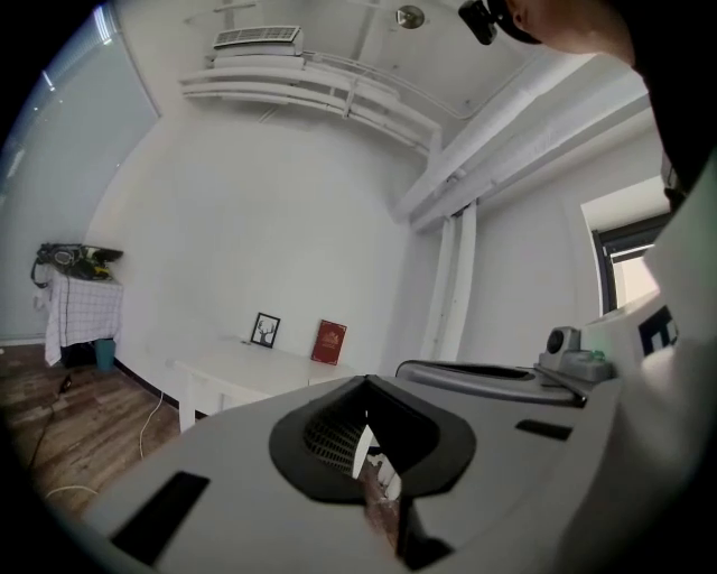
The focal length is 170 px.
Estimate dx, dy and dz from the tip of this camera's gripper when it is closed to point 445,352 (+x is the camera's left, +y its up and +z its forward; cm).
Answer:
(-42.8, -27.4, 68.9)

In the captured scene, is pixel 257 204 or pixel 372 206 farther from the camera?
pixel 372 206

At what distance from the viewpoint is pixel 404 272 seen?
1326mm

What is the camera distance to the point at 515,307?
0.69 metres

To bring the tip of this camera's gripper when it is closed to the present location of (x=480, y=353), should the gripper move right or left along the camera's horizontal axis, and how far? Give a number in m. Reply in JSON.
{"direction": "right", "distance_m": 0.667}

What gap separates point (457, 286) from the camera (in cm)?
85.8

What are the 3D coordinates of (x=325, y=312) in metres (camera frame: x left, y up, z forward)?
(0.244, -0.153, 1.122)

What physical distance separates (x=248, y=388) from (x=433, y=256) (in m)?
1.54

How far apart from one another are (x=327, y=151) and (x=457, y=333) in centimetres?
175.3

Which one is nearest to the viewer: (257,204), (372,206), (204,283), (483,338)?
(483,338)

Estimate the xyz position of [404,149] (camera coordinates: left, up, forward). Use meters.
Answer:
(-0.480, 1.552, 1.527)

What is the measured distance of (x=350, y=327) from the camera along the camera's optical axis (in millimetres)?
1155

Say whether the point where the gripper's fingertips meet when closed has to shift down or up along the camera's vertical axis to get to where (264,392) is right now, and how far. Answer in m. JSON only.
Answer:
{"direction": "down", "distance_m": 0.296}

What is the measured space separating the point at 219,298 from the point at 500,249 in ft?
6.01

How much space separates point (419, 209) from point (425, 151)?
2.015 ft

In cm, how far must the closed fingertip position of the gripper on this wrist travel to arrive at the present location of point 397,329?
119.6

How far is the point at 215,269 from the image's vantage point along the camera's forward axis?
0.94 m

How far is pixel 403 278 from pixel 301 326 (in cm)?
84.0

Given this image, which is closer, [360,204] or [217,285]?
[217,285]

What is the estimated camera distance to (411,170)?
150.2 centimetres

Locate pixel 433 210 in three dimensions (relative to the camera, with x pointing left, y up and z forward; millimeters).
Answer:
(-522, 582, 1117)

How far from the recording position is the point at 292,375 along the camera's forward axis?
708mm

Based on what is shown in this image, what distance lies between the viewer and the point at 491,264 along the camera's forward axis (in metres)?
0.91

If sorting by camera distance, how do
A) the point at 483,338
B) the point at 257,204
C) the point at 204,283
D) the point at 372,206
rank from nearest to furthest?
the point at 483,338
the point at 204,283
the point at 257,204
the point at 372,206

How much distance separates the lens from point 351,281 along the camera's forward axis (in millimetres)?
1195

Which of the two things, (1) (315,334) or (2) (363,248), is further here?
(2) (363,248)

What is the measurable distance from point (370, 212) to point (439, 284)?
2.575 feet
